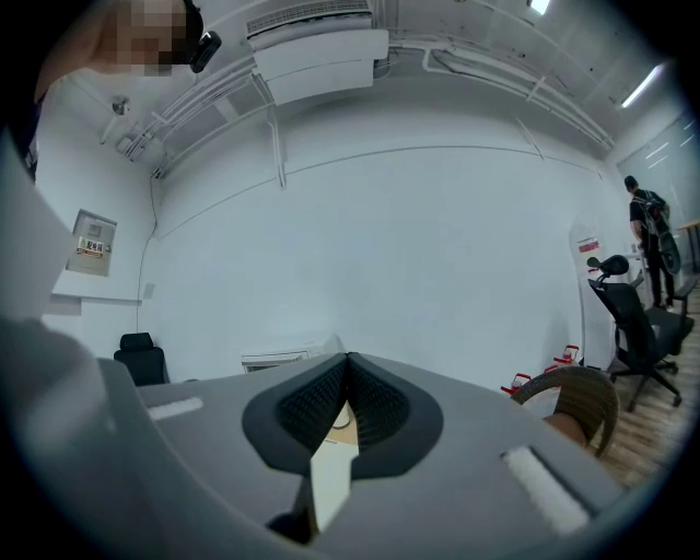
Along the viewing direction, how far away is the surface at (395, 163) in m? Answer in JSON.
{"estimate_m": 1.02}
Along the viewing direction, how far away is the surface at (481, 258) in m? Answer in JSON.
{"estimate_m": 0.88}
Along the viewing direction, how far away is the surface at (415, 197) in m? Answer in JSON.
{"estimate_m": 0.97}
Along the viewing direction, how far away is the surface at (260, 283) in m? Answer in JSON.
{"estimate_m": 1.01}
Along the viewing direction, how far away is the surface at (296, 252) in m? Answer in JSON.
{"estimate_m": 1.00}
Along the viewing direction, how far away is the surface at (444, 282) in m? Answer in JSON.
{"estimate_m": 0.89}
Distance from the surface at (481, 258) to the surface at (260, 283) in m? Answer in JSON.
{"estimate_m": 1.43}
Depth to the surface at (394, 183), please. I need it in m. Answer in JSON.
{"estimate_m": 1.00}
